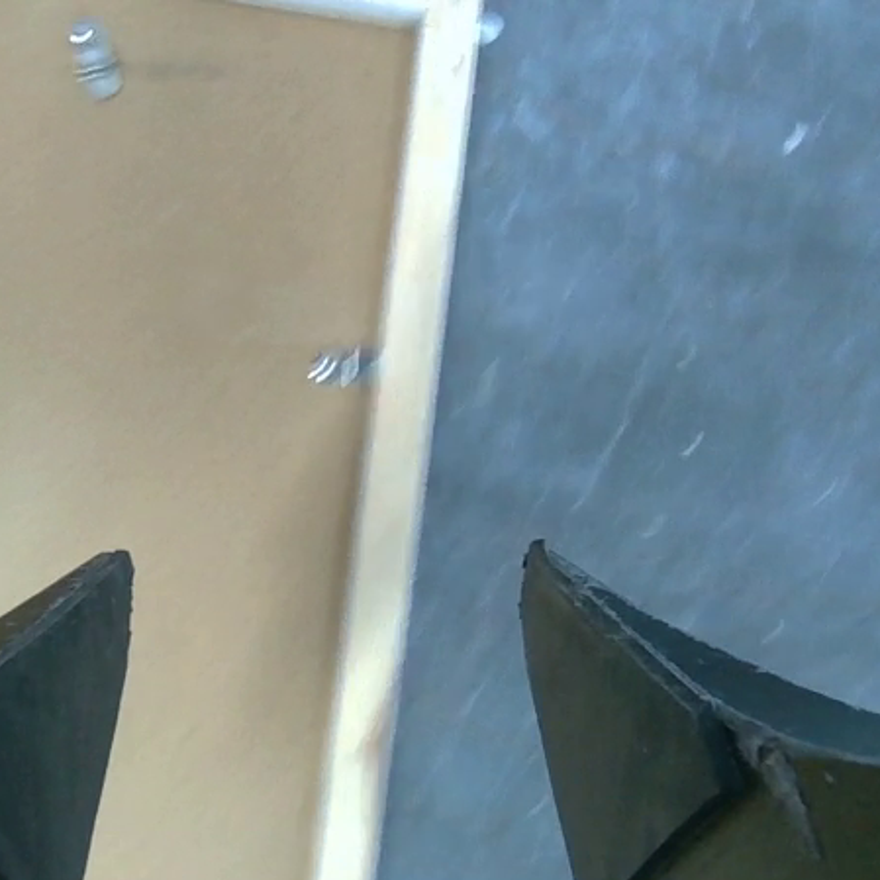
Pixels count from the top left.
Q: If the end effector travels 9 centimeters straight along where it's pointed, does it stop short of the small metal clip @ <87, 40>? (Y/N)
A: Y
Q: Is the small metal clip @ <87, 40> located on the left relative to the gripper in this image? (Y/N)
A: Y
